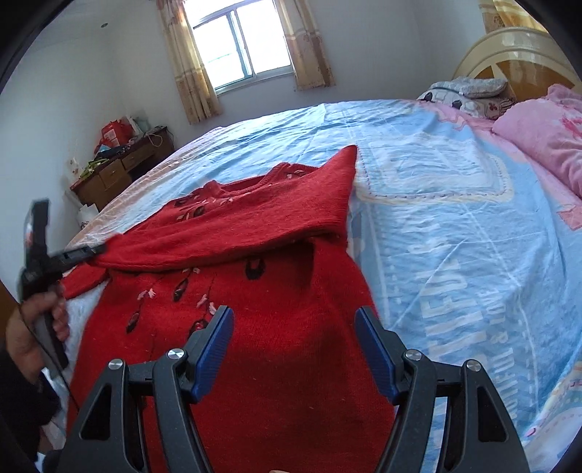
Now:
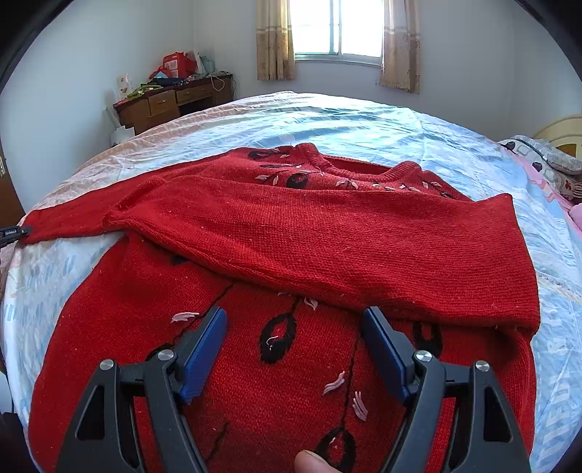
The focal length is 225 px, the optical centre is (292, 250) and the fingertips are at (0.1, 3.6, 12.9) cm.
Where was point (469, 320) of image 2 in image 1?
[271, 243]
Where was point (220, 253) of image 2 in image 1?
[154, 262]
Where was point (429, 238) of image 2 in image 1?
[266, 211]
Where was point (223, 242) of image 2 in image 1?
[155, 257]
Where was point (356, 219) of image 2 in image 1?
[224, 220]
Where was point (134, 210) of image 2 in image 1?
[109, 258]
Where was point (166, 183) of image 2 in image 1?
[125, 239]
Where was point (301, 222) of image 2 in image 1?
[193, 234]
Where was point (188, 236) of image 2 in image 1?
[139, 260]
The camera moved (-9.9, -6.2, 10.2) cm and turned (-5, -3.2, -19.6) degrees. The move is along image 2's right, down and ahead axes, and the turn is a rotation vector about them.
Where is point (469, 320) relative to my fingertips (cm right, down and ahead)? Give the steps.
Match in image 1: (271, 243)
Lens distortion: too large to triangulate
Depth by eye: about 9.4 cm
Right of the camera: about 10.1 cm
Down from the camera: about 4.0 cm
Offset = (right, down, depth) - fingertips = (10.1, 4.0, 9.4) - (0.1, 3.6, 12.9) = (10.0, 0.4, -3.5) cm
Between the fingers? no
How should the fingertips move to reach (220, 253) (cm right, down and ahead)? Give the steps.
Match in image 1: (154, 262)
Lens distortion: too large to triangulate
Depth by eye: about 13.6 cm
Right of the camera = (x - centre x) * depth / focal length = (220 - 292) * 13.6 / 225 = -4.4 cm
Down from the camera = (y - centre y) * depth / focal length = (253 - 250) * 13.6 / 225 = 0.2 cm
Offset = (right, down, depth) - fingertips = (-4.4, 0.2, 13.6) - (0.1, 3.6, 12.9) = (-4.5, -3.4, 0.7) cm
Between the fingers? no
